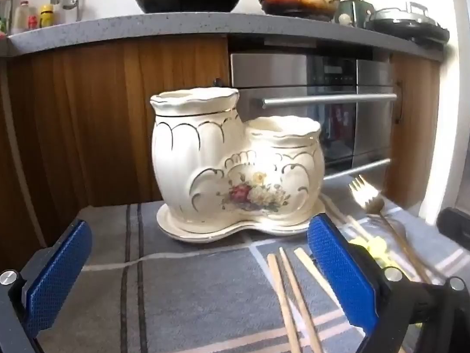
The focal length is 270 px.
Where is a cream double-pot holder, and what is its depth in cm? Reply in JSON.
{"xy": [235, 170], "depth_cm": 23.5}
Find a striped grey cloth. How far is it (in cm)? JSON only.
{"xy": [200, 336], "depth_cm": 15.6}
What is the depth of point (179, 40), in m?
0.503
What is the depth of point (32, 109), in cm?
45.5
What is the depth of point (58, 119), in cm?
47.6
